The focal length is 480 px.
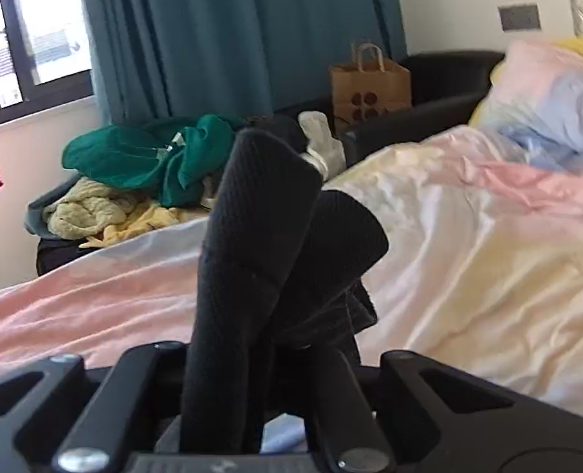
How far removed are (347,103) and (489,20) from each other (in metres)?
0.62

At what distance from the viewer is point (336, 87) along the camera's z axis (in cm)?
167.5

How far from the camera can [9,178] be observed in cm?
157.8

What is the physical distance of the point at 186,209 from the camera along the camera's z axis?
54.57 inches

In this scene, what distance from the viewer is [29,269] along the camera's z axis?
1.66m

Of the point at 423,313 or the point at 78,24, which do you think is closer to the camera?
the point at 423,313

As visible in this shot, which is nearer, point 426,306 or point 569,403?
point 569,403

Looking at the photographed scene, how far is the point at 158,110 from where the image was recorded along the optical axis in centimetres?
163.5

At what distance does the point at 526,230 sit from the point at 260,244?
0.55 m

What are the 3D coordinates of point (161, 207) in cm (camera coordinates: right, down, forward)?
(-38.7, -8.5, 139.7)

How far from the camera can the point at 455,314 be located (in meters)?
0.43

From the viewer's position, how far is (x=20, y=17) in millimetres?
1507

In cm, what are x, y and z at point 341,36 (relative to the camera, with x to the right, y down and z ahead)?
(22.3, -82.2, 186.5)

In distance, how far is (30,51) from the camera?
156.9 cm

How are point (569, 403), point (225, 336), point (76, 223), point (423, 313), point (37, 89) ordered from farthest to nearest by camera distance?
point (37, 89) > point (76, 223) > point (423, 313) > point (569, 403) > point (225, 336)

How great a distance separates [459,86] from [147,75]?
111.5 cm

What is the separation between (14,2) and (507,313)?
1916 millimetres

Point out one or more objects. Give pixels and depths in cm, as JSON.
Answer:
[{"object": "paper bag", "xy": [369, 88], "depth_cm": 165.3}, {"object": "black jeans", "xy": [257, 223], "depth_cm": 8.1}]
